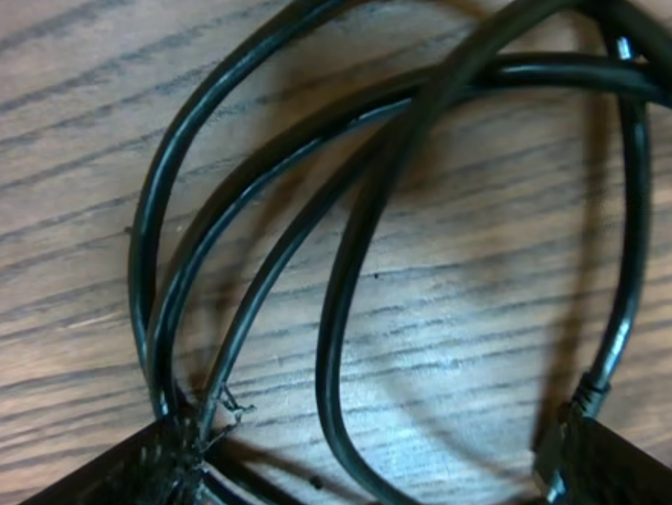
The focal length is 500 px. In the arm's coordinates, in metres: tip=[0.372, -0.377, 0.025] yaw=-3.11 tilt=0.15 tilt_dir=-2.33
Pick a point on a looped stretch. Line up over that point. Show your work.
Looped stretch: pixel (649, 70)
Spot straight below the gripper: (372, 362)
Error right in the picture: about 0.050 m
Error up in the picture: about 0.066 m
Picture right, in the arm's axes = (cos(yaw), sin(yaw)) = (cos(-3.11), sin(-3.11)) = (-1.000, -0.032)
Picture up, in the arm's axes = (-sin(yaw), cos(yaw)) = (0.032, -1.000)
Move = error right * picture right + error up * picture up = 0.050 * (-1.000, -0.032) + 0.066 * (0.032, -1.000) = (-0.048, -0.068) m
New position = tip + move = (0.372, -0.377) + (-0.048, -0.068) = (0.324, -0.445) m
Length of the move = sqrt((-0.048)^2 + (-0.068)^2) = 0.083 m
Already lined up (within 0.02 m)? 0.083 >= 0.02, so no
